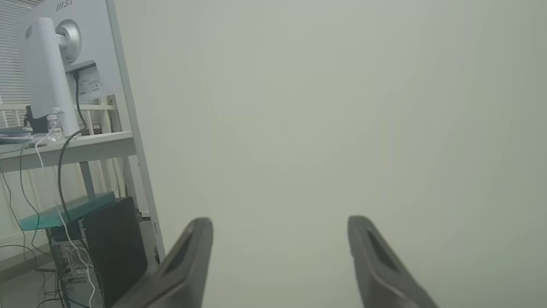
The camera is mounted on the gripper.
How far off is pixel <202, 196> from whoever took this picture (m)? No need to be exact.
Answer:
Close to 0.88 metres.
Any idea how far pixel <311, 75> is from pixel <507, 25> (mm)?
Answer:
About 363 millimetres apart.
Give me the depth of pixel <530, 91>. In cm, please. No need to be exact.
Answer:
Maybe 60 centimetres.
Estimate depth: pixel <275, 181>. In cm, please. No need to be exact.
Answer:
81 centimetres, roughly.
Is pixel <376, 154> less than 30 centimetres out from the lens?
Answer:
no
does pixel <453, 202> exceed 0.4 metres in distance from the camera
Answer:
yes
